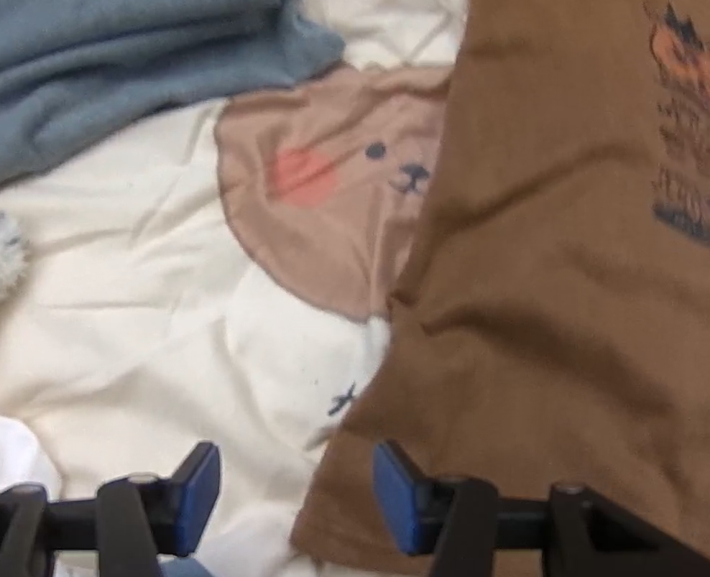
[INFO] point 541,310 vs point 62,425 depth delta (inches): 2.0
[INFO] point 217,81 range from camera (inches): 10.6
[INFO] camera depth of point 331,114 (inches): 11.6
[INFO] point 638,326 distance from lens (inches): 11.2
